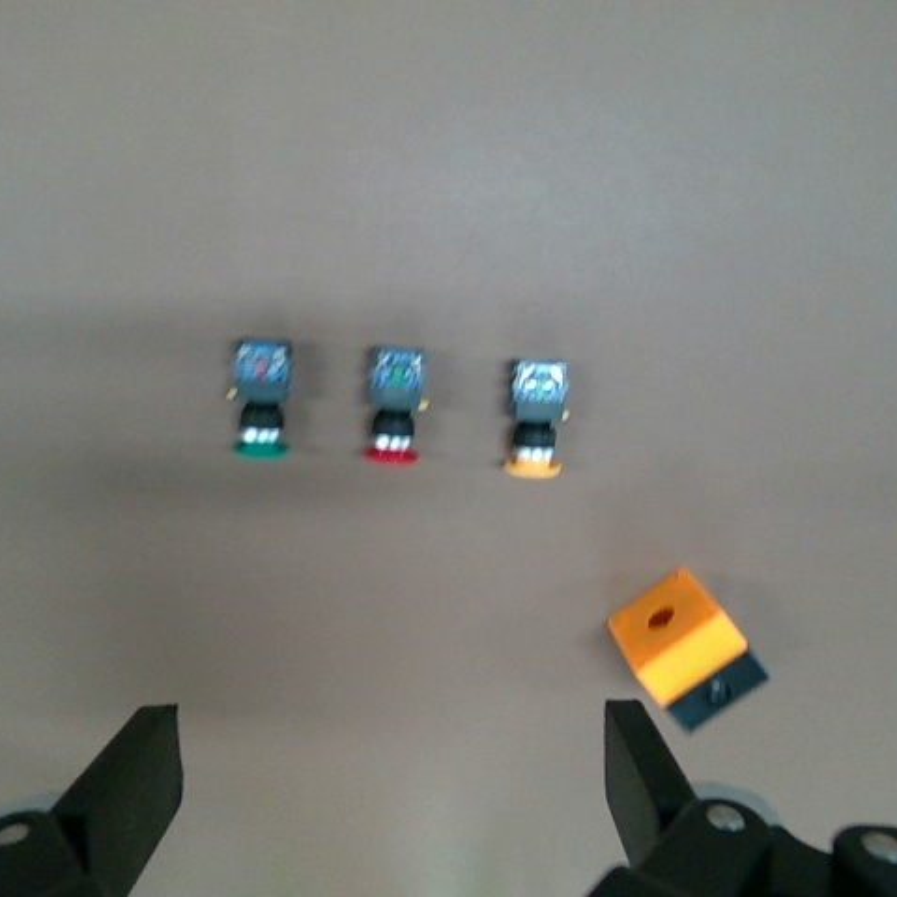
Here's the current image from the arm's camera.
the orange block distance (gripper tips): 37.4cm.
